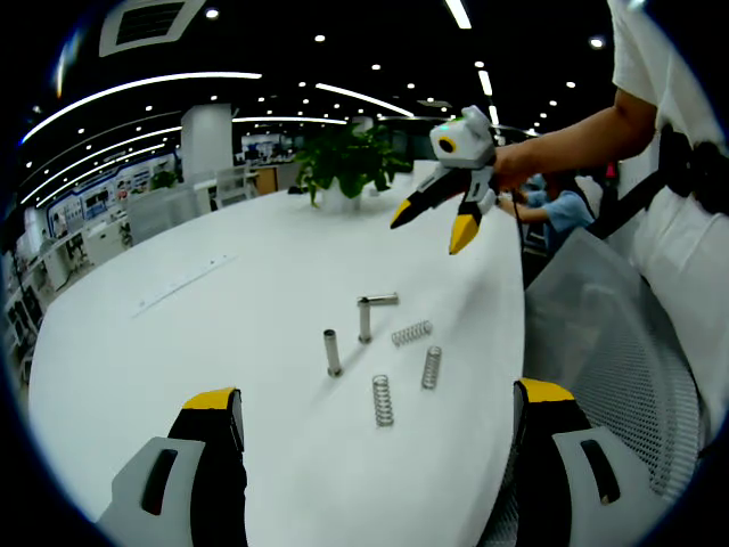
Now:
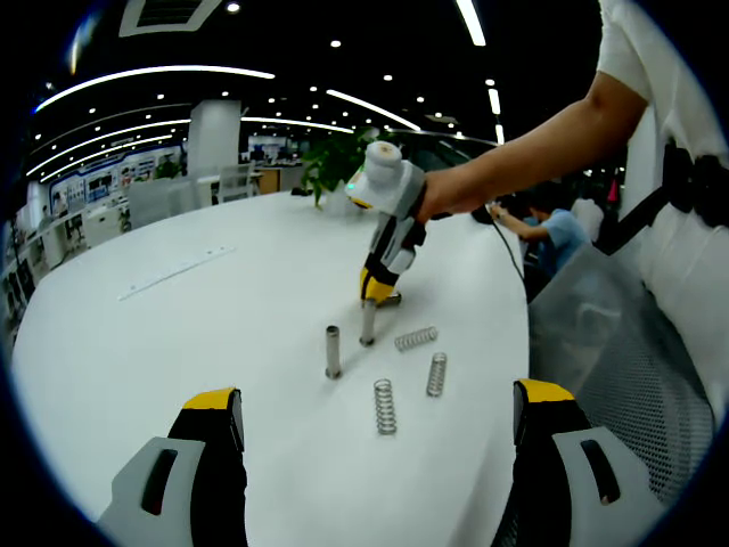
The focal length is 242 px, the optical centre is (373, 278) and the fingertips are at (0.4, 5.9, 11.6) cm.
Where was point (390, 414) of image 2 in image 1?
[387, 407]
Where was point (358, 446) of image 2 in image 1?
[357, 439]
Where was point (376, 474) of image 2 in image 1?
[375, 464]
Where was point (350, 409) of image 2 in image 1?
[350, 405]
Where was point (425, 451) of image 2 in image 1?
[421, 441]
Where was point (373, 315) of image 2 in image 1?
[368, 313]
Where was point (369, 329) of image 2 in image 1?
[366, 327]
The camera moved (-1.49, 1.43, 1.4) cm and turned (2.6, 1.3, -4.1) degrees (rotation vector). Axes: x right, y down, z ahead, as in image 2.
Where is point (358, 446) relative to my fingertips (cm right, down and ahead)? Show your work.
Same point in image 1: (357, 439)
Lens distortion: too large to triangulate
Depth by eye ≈ 15.9 cm
Right of the camera ≈ -1.2 cm
Down from the camera ≈ 13.3 cm
From the fingertips = (right, down, depth) − fingertips = (-1.2, 13.3, 15.9) − (0.4, 5.9, 11.6) = (-1.6, 7.4, 4.3) cm
Would the fingertips close on that exact spot? no
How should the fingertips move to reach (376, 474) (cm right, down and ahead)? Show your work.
Same point in image 1: (375, 464)
Lens distortion: too large to triangulate
Depth by eye ≈ 13.7 cm
Right of the camera ≈ 0.3 cm
Down from the camera ≈ 14.6 cm
From the fingertips = (right, down, depth) − fingertips = (0.3, 14.6, 13.7) − (0.4, 5.9, 11.6) = (-0.1, 8.7, 2.1) cm
Would the fingertips close on that exact spot? no
